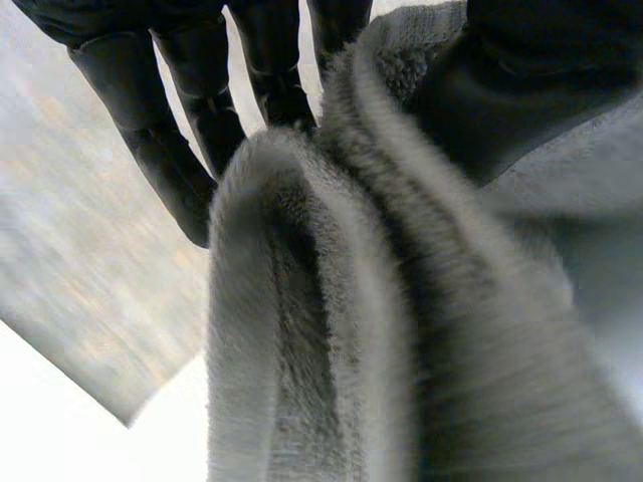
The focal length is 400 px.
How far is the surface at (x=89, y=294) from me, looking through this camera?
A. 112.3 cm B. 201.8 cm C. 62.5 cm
C
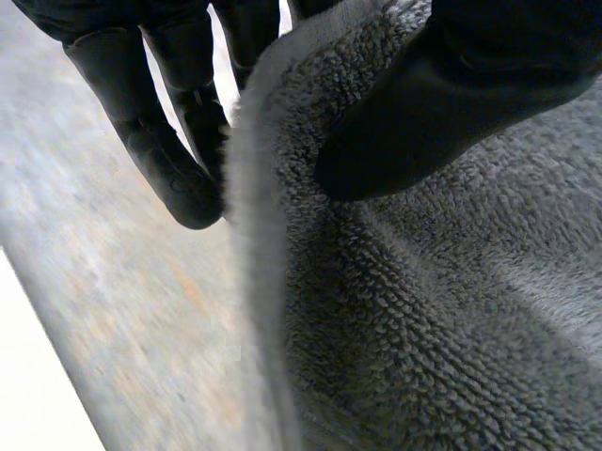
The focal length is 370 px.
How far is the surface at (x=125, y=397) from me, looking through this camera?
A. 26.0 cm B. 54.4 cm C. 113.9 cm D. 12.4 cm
B
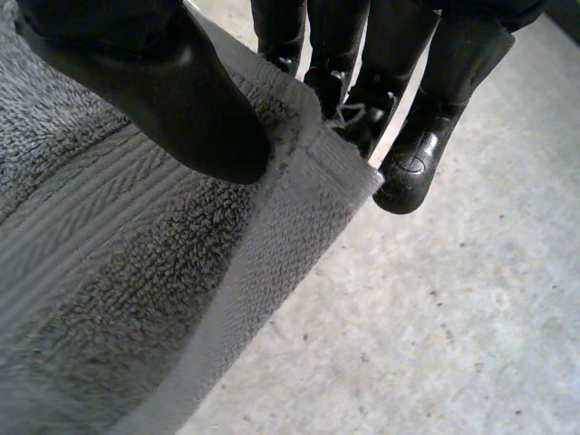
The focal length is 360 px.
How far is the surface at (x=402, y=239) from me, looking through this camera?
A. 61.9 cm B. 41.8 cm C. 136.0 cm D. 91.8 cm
A
